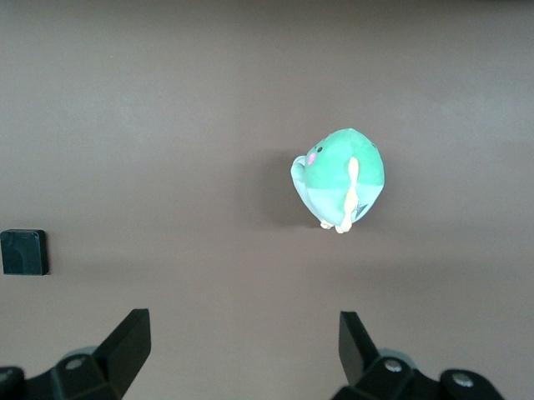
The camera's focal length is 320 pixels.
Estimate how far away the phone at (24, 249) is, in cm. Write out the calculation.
Real size ≈ 8.7 cm
Opposite edges: (24, 229), (24, 275)
Size in the image = 275 - 229 = 46 px
Distance from the camera = focal length · real size / size in the image = 320 · 8.7 / 46 = 60.5 cm
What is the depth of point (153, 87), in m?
0.56
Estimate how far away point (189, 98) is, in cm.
55.9
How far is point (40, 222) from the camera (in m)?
0.59
